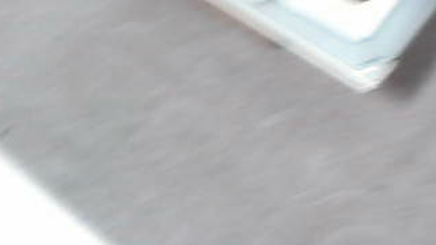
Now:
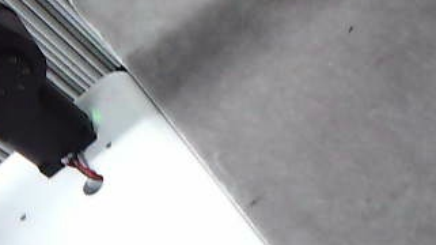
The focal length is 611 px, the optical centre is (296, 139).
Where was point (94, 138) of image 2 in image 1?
out of view
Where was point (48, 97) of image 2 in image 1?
out of view
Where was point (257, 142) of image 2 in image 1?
[0, 68]
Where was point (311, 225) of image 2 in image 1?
[70, 146]
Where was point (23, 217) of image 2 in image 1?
out of view
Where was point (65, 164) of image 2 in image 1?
out of view
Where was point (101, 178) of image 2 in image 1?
out of view
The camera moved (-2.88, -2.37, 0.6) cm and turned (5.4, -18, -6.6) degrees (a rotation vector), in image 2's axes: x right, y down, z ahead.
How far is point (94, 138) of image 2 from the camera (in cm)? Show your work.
In image 1: out of view, so can't triangulate
Depth ≈ 53.1 cm
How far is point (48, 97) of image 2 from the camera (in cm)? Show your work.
In image 1: out of view, so can't triangulate
Depth ≈ 47.5 cm
